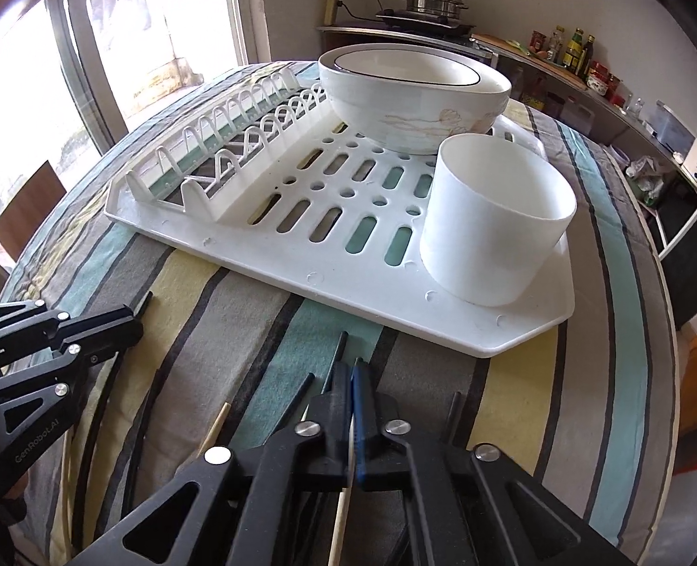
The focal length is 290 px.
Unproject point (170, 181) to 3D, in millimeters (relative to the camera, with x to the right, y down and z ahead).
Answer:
(-152, -89, 200)

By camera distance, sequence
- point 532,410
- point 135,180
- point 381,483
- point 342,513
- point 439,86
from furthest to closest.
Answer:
point 135,180, point 439,86, point 532,410, point 342,513, point 381,483

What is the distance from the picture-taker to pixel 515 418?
11.4 cm

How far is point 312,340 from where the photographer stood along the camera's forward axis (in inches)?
5.41

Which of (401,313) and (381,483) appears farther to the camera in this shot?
(401,313)

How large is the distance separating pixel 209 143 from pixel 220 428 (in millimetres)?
243

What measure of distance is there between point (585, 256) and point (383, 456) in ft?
0.714

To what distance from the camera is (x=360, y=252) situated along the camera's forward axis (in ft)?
0.510

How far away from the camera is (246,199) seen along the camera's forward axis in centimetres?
18.5

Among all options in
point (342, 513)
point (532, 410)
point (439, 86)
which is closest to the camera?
point (342, 513)

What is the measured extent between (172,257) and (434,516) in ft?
0.646

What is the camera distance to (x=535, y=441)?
106 millimetres

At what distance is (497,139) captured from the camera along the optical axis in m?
0.121

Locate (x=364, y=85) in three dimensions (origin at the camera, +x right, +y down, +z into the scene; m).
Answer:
(0.010, -0.123, 0.147)

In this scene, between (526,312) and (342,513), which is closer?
(342,513)

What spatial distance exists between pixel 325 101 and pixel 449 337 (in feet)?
0.837

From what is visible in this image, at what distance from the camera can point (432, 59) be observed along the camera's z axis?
19.8cm

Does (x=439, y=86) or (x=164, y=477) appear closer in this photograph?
(x=164, y=477)

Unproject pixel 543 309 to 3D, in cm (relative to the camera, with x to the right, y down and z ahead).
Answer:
(10.1, 1.2, 12.4)

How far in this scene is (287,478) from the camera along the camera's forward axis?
0.054 meters

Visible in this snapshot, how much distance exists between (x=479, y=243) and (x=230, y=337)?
4.97 inches

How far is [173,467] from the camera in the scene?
100mm

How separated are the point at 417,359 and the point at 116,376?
0.174 metres
